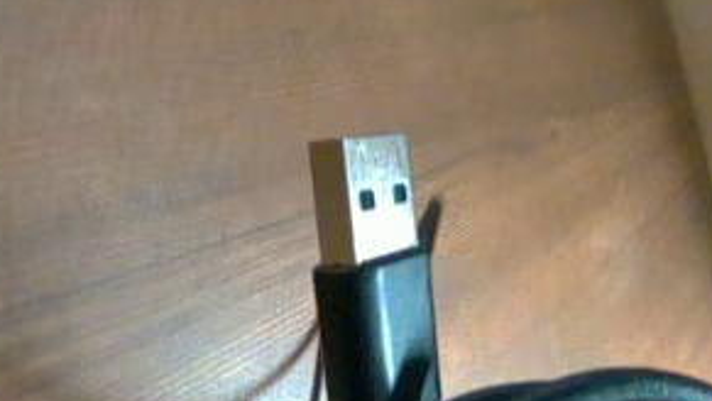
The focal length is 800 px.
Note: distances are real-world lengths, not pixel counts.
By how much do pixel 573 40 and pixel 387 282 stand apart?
56.7 cm

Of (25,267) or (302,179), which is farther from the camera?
(302,179)

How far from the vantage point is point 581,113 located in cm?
60.4

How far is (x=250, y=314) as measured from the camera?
12.27 inches

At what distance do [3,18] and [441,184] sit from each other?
0.797 ft

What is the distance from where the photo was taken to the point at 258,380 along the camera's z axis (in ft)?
1.012

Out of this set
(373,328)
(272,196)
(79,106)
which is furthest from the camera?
(272,196)

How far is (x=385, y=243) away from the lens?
3.71 inches

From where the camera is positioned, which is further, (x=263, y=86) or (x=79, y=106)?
(x=263, y=86)

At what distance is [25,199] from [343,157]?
0.619 feet

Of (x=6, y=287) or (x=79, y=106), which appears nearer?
(x=6, y=287)

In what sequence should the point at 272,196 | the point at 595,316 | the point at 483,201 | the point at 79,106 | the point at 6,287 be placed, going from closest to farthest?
the point at 6,287, the point at 79,106, the point at 272,196, the point at 483,201, the point at 595,316

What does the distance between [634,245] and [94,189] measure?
491 millimetres

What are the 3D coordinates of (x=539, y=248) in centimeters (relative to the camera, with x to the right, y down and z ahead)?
(11.9, 3.1, 51.0)

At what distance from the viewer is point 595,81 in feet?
2.095

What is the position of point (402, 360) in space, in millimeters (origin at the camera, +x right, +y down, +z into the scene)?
(5, 19, 92)

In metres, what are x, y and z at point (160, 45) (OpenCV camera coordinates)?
(-0.073, -0.058, 0.303)

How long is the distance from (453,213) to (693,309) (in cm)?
40.6

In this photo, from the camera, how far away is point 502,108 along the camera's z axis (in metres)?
0.506

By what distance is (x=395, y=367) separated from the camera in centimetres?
9.0

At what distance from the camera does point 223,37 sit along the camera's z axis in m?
0.330

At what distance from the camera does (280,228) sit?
0.334 m

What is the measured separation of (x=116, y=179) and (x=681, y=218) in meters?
0.613
